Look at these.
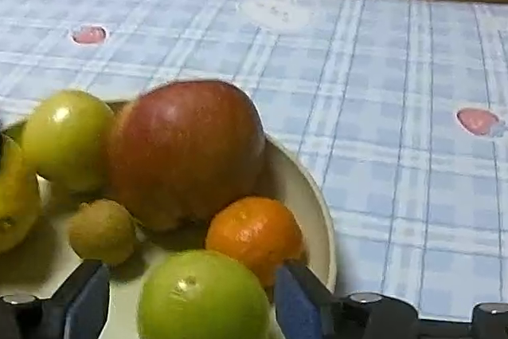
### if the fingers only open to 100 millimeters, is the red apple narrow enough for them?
yes

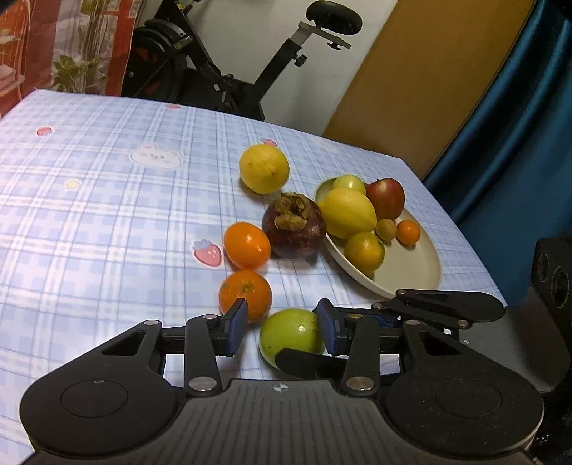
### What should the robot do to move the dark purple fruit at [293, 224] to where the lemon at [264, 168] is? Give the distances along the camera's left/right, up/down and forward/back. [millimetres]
27 millimeters left / 61 millimeters up / 49 millimeters forward

